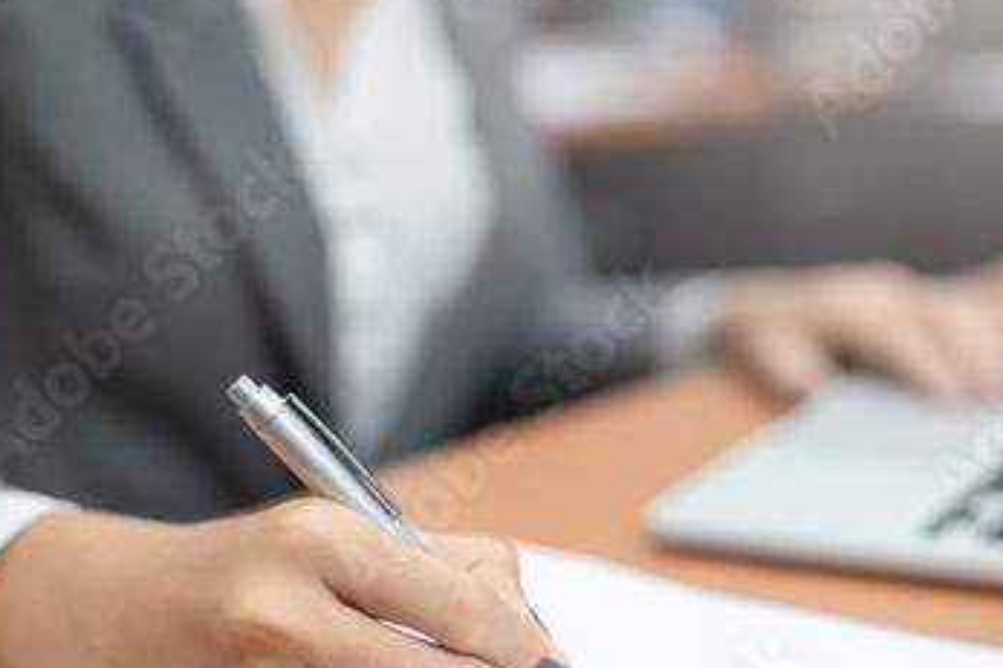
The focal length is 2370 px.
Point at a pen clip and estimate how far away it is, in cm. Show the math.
Location: (348, 458)
Edge pixels: (290, 394), (400, 516)
Size in the image = √((400 - 290)² + (516 - 394)²) = 164 px
Physical size ≈ 3.9 cm
Distance = focal length · physical size / size in the image = 2370 · 3.9 / 164 = 56.4 cm
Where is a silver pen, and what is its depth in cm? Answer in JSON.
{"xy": [351, 493], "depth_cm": 56.0}
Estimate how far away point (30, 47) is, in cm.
79.4
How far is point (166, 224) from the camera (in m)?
0.813
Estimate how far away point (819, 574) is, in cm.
69.8
